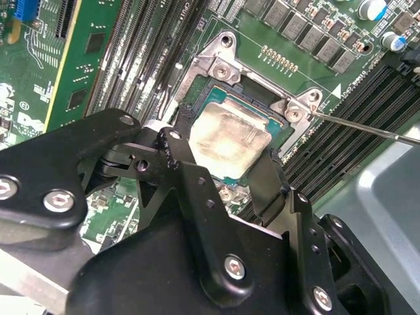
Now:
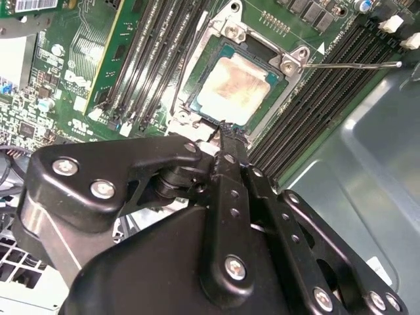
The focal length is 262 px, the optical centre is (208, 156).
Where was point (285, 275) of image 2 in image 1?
on the gripper
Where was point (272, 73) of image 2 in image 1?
[273, 120]
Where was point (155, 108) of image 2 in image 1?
hidden
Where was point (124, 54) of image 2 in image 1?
[85, 99]
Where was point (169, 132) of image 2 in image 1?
hidden
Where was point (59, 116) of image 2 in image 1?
hidden
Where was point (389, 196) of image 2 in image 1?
out of view
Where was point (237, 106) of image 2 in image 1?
[230, 158]
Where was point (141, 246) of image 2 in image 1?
on the gripper
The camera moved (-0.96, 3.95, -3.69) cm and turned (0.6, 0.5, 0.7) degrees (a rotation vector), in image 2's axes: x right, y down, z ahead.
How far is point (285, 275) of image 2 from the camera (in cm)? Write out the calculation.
Same point in image 1: it moves with the camera, so can't triangulate
Estimated depth ≈ 7.3 cm
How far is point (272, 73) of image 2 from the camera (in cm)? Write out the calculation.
Same point in image 1: (273, 120)
Lens distortion: small
With the camera's turn undone = (273, 120) rotated by (-0.6, -0.5, -0.7) degrees = (270, 122)
Parallax in y = 122 - 73 = 49 px
Pixels from centre = 122 - 156 = -34 px
Depth = (focal length × move down - pixels from centre × move ahead) / parallax = (262 × 3.95 - (-34) × (-3.69)) / 49 = (1034.9 - 125.46) / 49 = 909.44 / 49 = 18.6 cm
